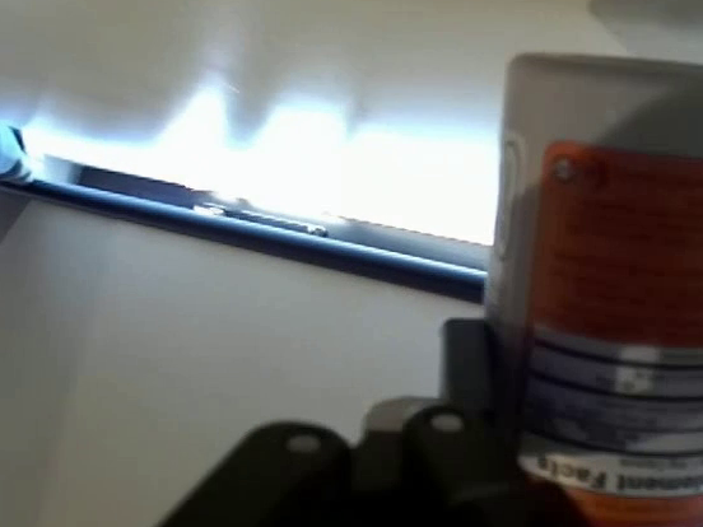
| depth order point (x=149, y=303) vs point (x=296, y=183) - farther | Point (x=149, y=303). |
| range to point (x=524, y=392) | 14.8cm. |
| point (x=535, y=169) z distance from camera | 14.4cm. |
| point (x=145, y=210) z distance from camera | 73.6cm. |
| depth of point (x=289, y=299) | 64.6cm. |
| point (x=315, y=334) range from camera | 62.8cm. |
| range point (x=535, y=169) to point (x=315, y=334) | 49.1cm. |
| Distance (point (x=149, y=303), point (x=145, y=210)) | 7.1cm. |
